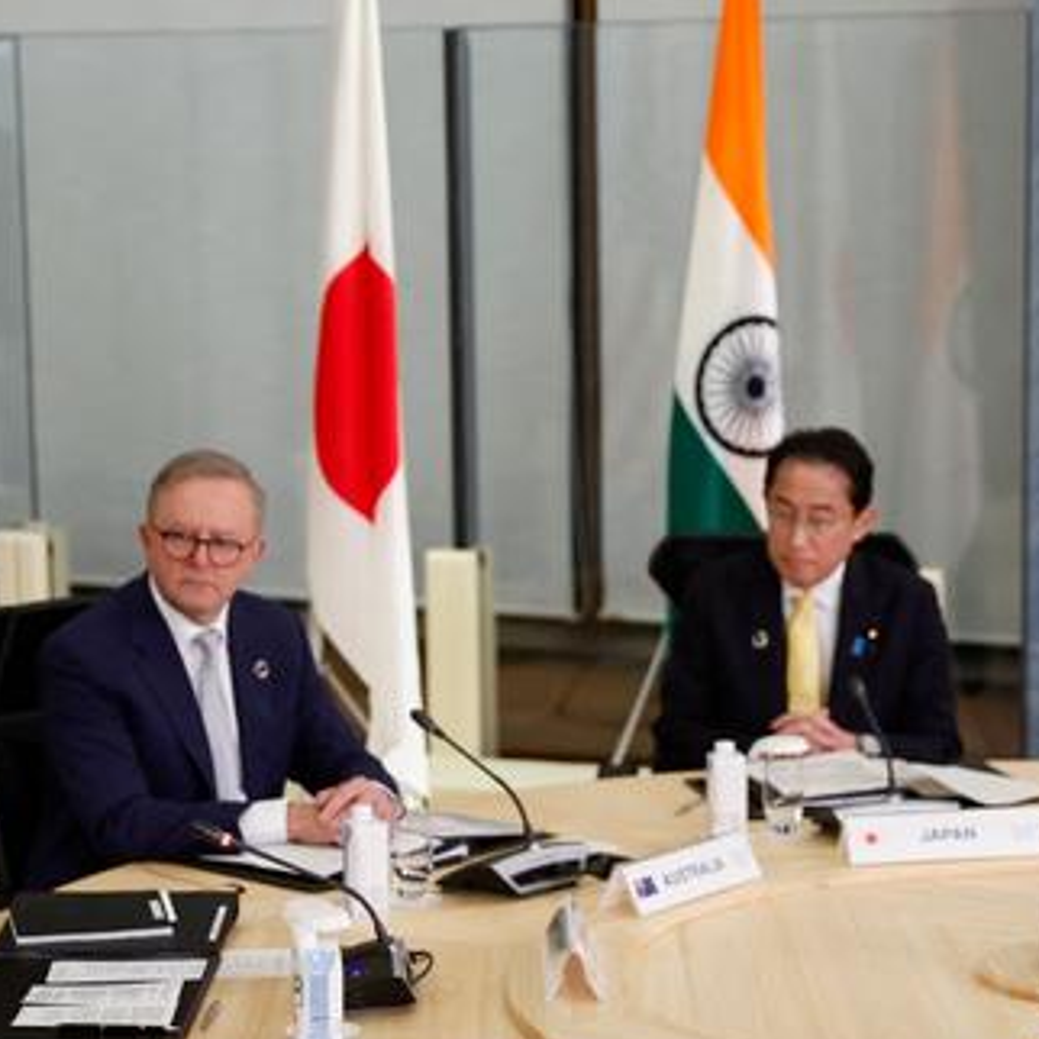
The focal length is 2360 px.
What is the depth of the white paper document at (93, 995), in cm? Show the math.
Edge pixels: (22, 1000), (181, 994)
Actual span across the line of sight ≈ 19.5 cm
Span in pixels = √((181 - 22)² + (1000 - 994)²) = 159 px
Distance from the camera = focal length × actual span / span in pixels = 2360 × 19.5 / 159 = 289.4 cm
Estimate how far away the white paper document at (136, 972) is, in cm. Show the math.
Edge pixels: (48, 971), (207, 970)
Actual span across the line of sight ≈ 20.1 cm
Span in pixels = √((207 - 48)² + (971 - 970)²) = 159 px
Distance from the camera = focal length × actual span / span in pixels = 2360 × 20.1 / 159 = 298.3 cm
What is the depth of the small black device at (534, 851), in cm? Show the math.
Edge pixels: (412, 714), (591, 865)
Actual span across the line of sight ≈ 34.4 cm
Span in pixels = √((591 - 412)² + (865 - 714)²) = 234 px
Distance from the camera = focal length × actual span / span in pixels = 2360 × 34.4 / 234 = 346.9 cm
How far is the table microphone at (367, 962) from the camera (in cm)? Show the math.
Edge pixels: (212, 826), (408, 1006)
Actual span across the line of sight ≈ 33.0 cm
Span in pixels = √((408 - 212)² + (1006 - 826)²) = 266 px
Distance from the camera = focal length × actual span / span in pixels = 2360 × 33.0 / 266 = 292.8 cm
